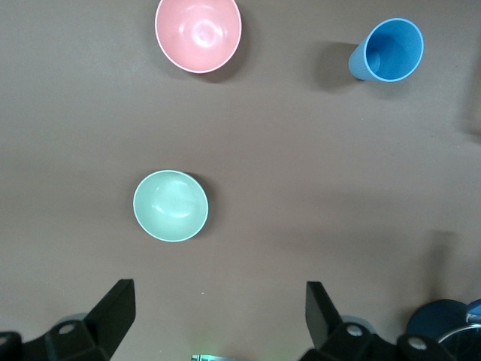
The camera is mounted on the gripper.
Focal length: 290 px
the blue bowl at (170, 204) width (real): 0.135m
